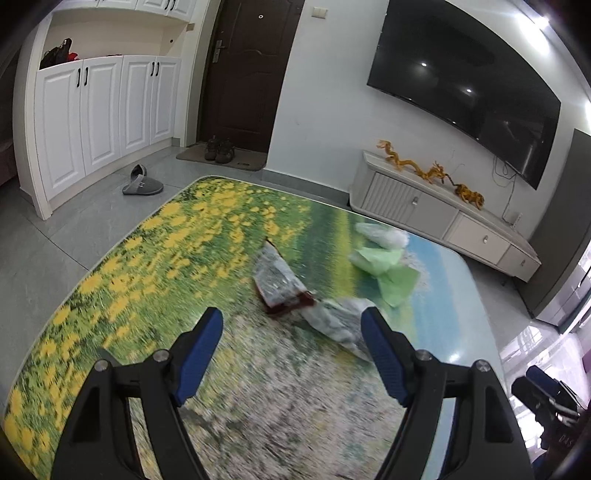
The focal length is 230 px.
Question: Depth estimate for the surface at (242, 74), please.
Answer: 159 centimetres

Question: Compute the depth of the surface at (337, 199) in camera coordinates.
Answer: 151 centimetres

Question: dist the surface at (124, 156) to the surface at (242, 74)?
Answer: 126 centimetres

